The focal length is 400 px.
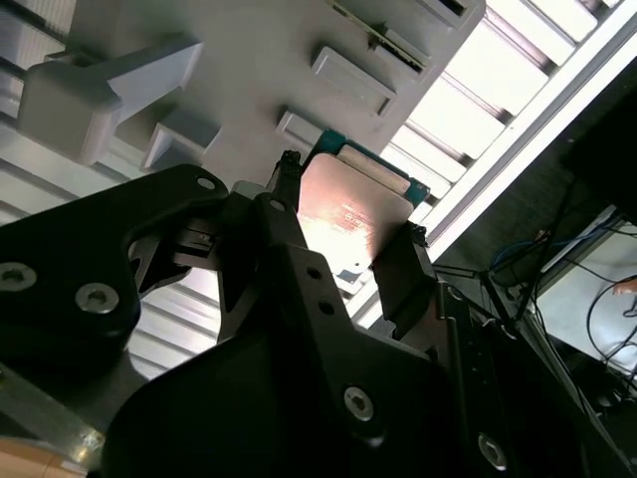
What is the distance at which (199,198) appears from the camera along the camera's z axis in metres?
0.100

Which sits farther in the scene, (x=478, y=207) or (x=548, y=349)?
(x=548, y=349)

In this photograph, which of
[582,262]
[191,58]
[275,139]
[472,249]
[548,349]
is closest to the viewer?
[191,58]

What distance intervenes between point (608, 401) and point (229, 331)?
2.134m

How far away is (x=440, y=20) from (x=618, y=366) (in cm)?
174.2

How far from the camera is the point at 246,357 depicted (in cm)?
7.0

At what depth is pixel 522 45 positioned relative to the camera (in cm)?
25.6

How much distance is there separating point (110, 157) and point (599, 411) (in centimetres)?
213.7

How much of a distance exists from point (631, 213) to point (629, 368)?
0.910 metres

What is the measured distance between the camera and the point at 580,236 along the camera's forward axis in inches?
40.02

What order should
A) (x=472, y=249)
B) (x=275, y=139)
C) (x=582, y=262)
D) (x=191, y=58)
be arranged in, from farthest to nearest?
(x=472, y=249) > (x=582, y=262) > (x=275, y=139) > (x=191, y=58)

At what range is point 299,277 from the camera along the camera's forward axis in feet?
0.267

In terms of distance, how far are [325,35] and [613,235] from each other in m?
1.248

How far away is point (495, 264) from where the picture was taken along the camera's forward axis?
127.4cm

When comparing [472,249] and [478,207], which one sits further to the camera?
[472,249]

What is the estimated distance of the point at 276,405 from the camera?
0.213ft

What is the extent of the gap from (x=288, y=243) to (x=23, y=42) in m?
0.286

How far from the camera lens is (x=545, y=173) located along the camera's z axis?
1.208 m

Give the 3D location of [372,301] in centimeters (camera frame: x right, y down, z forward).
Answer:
(5.3, 6.1, 37.8)

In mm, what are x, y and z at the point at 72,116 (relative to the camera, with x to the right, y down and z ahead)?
(-88, -44, 140)

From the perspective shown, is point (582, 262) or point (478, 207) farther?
point (582, 262)

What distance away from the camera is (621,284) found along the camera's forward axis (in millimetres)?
1239

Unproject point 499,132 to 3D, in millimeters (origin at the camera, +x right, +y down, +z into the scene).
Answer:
(133, -76, 287)
